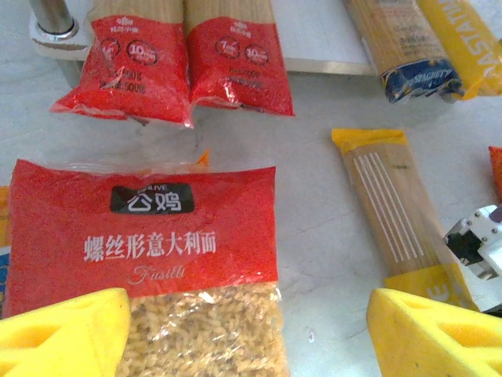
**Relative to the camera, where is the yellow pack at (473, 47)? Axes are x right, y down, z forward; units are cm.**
(22.7, -14.2, 30.5)

